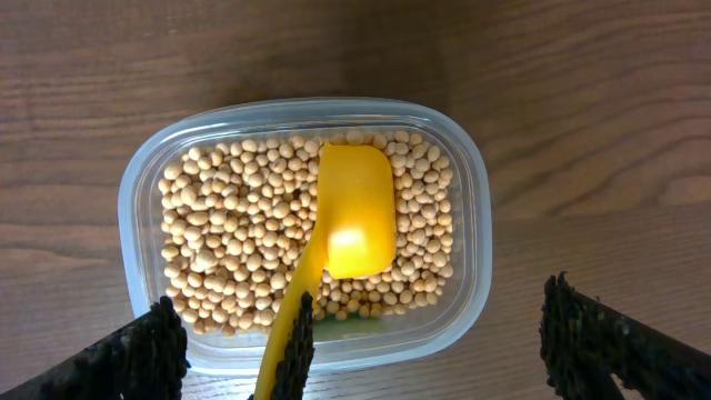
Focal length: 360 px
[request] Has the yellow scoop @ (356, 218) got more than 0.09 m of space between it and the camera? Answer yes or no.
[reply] yes
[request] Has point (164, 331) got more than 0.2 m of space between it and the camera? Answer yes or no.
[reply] no
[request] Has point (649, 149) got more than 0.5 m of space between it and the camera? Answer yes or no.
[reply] no
